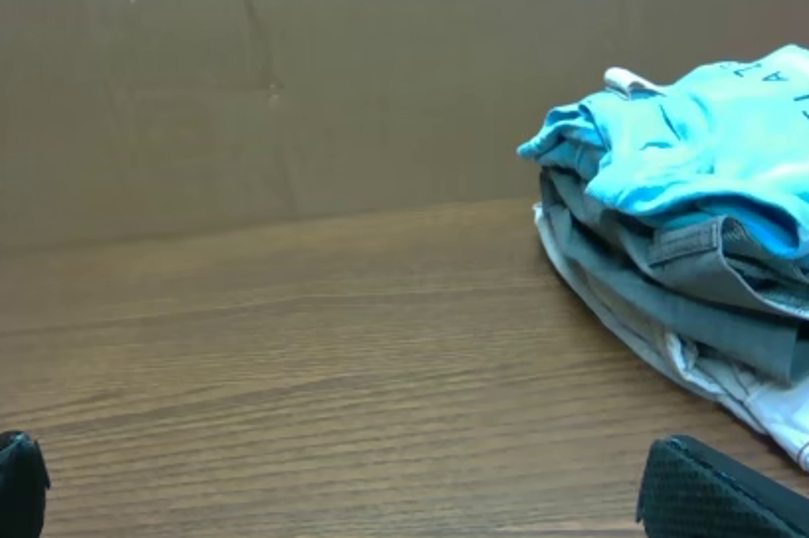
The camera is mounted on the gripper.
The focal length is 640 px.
<question>Find the left/right offset of the light blue T-shirt seen at [780, 143] relative to the tips of the gripper.
[1] 24 centimetres left
[2] 24 centimetres right</question>
<answer>2</answer>
<question>The light blue T-shirt seen at [780, 143]: how far in front of the fingers, along the direction the hand points?
[1] 7 centimetres
[2] 56 centimetres
[3] 14 centimetres
[4] 28 centimetres</question>
<answer>4</answer>
